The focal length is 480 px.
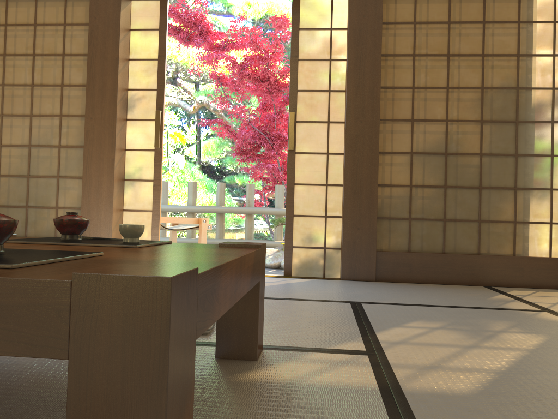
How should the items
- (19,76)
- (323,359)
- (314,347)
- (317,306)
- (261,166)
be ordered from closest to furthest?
(323,359) < (314,347) < (317,306) < (19,76) < (261,166)

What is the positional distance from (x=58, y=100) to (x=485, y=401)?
12.6ft

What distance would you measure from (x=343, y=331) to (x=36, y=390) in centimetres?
111

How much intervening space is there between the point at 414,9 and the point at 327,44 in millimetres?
702

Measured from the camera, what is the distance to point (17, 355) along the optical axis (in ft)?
2.02

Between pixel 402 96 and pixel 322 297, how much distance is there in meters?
1.80

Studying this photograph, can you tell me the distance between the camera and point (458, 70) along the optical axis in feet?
12.0

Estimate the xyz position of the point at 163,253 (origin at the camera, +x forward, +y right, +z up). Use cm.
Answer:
(110, -26, -10)

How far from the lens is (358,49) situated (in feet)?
11.9

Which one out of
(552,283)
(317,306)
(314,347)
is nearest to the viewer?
(314,347)

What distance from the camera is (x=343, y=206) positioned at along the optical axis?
364 centimetres

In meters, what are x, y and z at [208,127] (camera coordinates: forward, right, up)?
(10.00, -1.46, 1.69)

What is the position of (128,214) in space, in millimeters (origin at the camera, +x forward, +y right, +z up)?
(3979, -1241, -38)

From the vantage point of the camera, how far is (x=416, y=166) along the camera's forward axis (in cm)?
367

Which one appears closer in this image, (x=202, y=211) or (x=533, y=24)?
(x=533, y=24)

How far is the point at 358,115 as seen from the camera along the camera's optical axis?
11.9 ft

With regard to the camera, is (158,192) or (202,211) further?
(202,211)

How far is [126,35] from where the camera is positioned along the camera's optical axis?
394 centimetres

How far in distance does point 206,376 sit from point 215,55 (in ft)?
18.2

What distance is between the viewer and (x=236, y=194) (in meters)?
10.0

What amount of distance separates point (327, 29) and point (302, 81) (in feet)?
1.50

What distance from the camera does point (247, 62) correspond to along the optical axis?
6.59 metres

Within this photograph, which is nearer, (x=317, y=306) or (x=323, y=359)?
(x=323, y=359)
